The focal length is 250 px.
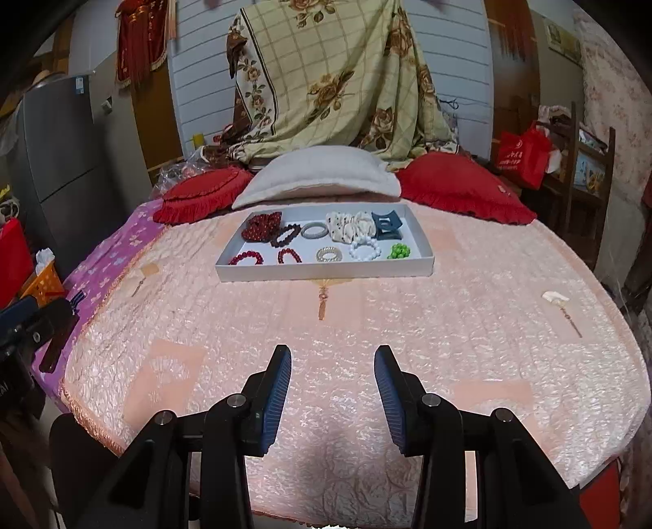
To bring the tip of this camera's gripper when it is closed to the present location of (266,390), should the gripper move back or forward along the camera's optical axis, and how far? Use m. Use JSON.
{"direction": "back", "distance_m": 0.045}

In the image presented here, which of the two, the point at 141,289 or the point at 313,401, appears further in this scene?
the point at 141,289

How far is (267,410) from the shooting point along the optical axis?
3.00 inches

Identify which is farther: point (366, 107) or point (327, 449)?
point (366, 107)

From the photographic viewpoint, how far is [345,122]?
84.3 centimetres

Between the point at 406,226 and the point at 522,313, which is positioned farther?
the point at 406,226

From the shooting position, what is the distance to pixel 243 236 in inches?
18.40

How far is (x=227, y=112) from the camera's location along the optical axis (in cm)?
102.3

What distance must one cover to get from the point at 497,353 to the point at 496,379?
0.037 m

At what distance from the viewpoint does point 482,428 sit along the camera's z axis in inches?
2.50

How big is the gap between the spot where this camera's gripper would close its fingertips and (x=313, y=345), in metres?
0.153

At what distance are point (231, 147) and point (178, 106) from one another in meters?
0.569

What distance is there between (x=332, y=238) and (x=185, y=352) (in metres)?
0.304

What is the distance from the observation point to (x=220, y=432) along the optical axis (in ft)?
0.199

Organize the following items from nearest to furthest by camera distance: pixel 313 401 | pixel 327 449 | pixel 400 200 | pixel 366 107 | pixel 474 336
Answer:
1. pixel 327 449
2. pixel 313 401
3. pixel 474 336
4. pixel 400 200
5. pixel 366 107

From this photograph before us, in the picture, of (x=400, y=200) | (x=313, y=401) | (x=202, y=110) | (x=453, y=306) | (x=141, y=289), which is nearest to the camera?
(x=313, y=401)

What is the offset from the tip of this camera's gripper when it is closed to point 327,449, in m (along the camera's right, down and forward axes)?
(-0.002, 0.103, 0.058)

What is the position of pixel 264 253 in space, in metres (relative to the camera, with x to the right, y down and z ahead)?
(-0.114, -0.064, 0.436)

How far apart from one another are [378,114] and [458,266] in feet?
2.881

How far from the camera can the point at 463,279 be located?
341 millimetres

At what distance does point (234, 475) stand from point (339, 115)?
111.1 cm

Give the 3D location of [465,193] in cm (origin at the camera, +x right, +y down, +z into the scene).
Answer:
(33.2, -23.2, 51.0)

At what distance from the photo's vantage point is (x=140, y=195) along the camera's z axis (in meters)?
1.348

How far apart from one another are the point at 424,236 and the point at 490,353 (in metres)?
0.220

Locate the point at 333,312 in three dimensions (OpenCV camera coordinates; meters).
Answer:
(0.006, 0.029, 0.316)

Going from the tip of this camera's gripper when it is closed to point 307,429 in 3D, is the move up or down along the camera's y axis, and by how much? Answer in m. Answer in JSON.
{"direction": "down", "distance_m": 0.091}

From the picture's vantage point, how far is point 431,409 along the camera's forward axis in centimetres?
7.1
